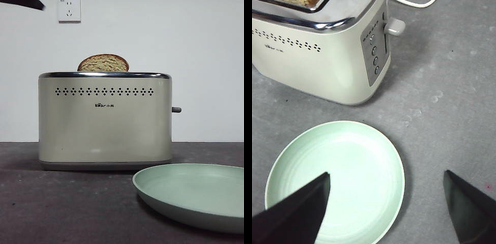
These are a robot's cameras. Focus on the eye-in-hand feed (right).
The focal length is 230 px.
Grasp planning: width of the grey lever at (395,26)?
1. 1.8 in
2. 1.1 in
2
